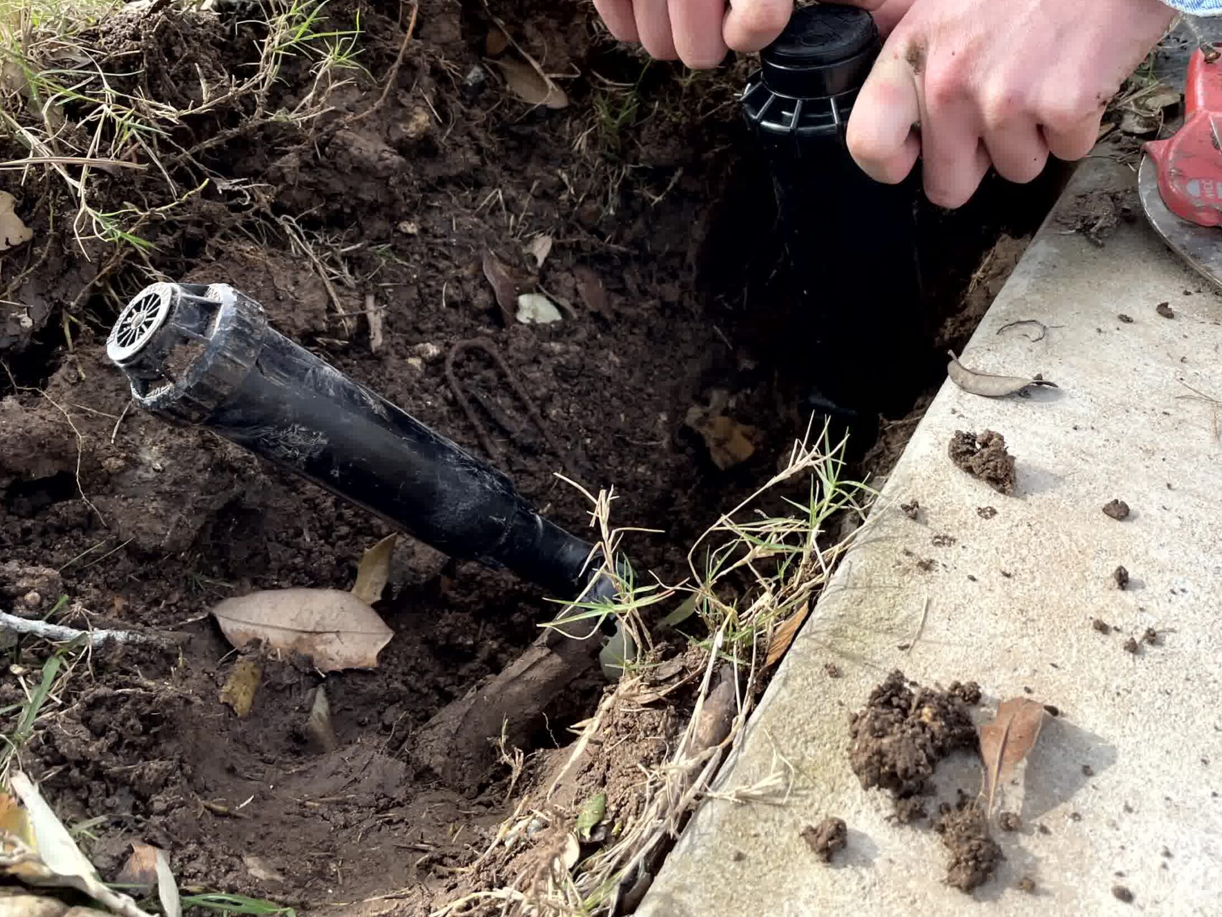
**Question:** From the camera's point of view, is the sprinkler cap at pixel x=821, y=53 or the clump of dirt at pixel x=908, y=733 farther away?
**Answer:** The sprinkler cap.

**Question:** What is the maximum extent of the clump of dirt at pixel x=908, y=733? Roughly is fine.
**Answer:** 0.05 m.

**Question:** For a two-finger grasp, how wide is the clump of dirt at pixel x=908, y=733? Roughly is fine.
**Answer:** 0.03 m.

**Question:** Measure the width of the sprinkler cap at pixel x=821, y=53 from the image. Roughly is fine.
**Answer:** 0.05 m.

